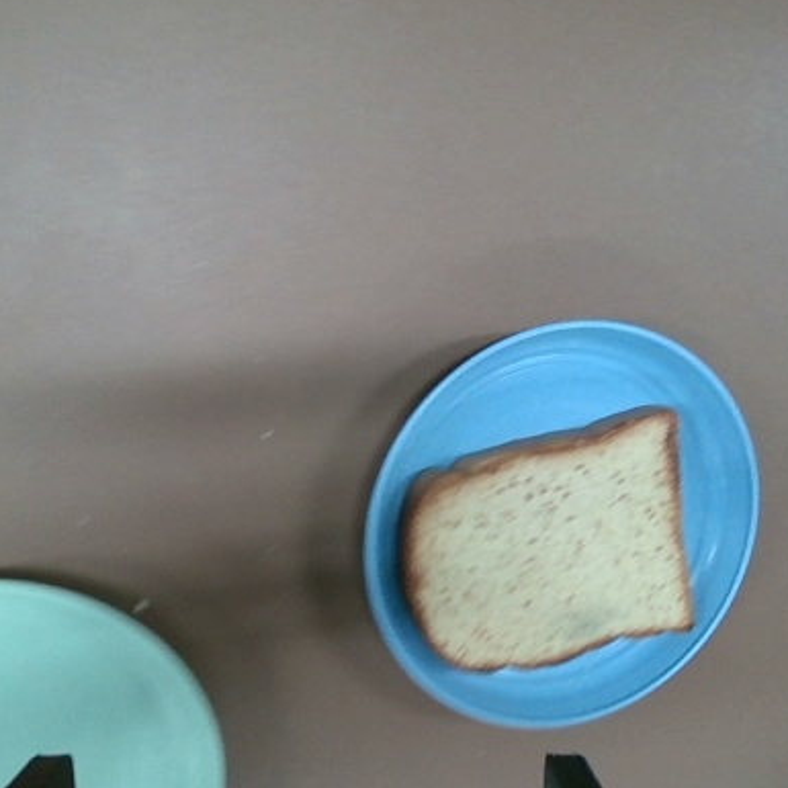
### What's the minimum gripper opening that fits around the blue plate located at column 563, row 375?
About 20.1 cm, judging by the image.

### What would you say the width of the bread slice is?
Around 13.8 cm, I'd say.

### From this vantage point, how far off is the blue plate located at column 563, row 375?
I'd say 36.8 cm.

